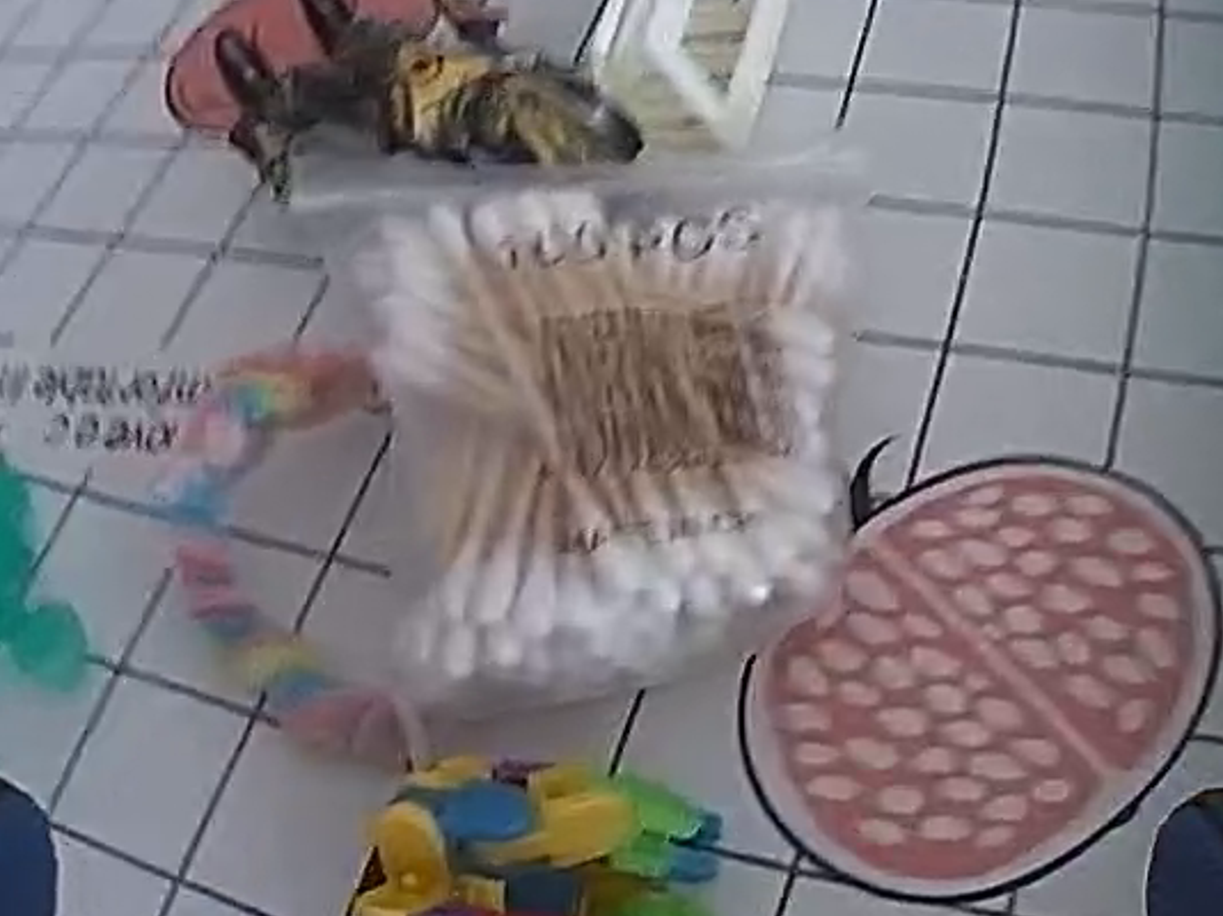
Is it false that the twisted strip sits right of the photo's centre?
yes
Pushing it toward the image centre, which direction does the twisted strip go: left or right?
right
